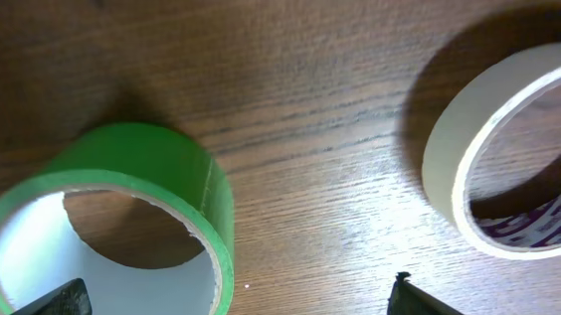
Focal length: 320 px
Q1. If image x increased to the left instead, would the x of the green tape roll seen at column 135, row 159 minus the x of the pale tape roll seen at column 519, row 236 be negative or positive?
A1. positive

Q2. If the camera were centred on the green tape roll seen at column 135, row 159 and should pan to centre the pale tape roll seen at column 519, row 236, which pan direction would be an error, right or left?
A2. left

